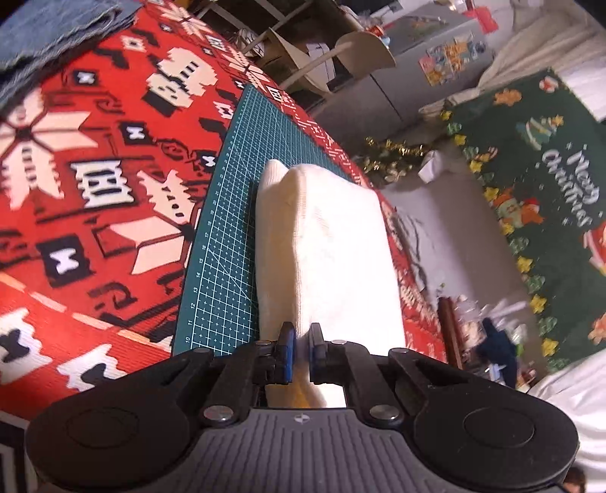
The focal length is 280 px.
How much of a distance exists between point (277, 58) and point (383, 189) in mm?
1049

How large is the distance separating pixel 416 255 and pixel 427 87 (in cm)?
143.2

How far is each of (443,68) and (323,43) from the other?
28.86 inches

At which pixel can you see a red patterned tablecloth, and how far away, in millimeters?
(94, 170), 122 millimeters

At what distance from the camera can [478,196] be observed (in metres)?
1.242

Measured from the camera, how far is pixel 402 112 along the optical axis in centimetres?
154.3

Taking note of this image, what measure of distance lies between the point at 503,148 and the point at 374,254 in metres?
1.401

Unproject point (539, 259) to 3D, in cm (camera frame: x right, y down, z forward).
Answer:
(98.6, -2.4, 87.0)

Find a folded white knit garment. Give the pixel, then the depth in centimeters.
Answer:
(333, 247), 18.1 centimeters

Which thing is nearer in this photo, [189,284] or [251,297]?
[189,284]

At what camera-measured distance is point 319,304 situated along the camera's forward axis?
159 millimetres

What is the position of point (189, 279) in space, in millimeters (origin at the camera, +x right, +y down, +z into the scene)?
(-66, 8, 154)

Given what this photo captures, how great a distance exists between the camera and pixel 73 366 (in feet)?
0.277

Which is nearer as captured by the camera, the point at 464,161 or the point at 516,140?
the point at 516,140

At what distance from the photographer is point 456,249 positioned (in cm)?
127.6

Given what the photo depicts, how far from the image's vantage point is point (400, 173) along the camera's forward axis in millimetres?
1583

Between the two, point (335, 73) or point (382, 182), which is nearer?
point (335, 73)

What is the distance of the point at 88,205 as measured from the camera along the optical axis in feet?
0.376

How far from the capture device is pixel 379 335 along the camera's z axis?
0.623 ft

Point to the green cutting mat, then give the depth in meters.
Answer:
[224,227], 0.193 meters
